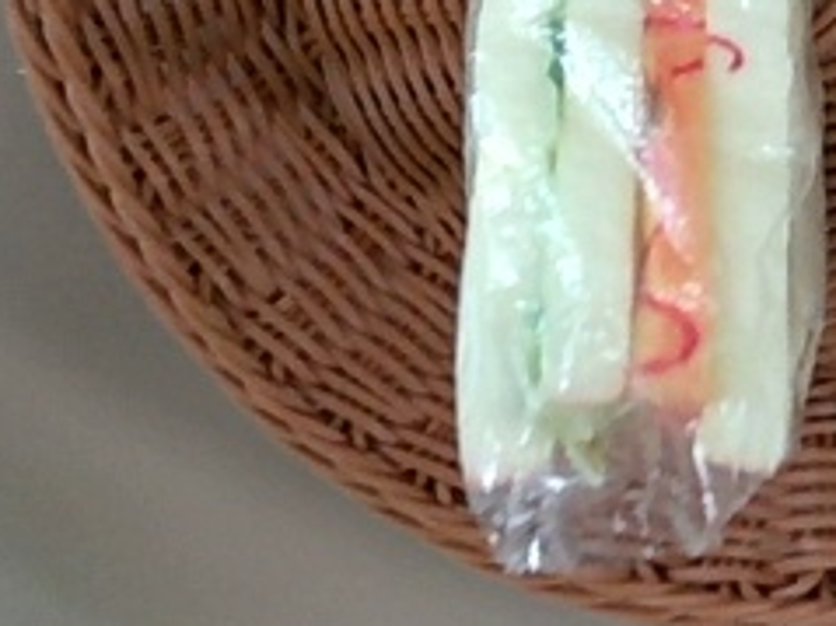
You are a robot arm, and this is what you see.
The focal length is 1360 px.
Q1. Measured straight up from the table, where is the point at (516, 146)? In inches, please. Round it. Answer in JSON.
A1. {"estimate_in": 4}

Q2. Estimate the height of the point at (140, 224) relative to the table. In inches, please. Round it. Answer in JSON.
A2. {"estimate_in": 2}

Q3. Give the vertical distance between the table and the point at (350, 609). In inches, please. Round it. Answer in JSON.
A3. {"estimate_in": 0}

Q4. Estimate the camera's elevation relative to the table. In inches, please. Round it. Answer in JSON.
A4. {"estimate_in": 11}

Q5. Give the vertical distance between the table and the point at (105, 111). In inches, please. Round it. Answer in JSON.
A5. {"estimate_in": 2}

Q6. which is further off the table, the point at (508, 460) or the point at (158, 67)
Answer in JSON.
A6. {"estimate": "point at (508, 460)"}

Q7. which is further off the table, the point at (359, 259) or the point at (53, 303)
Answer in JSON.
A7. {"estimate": "point at (359, 259)"}

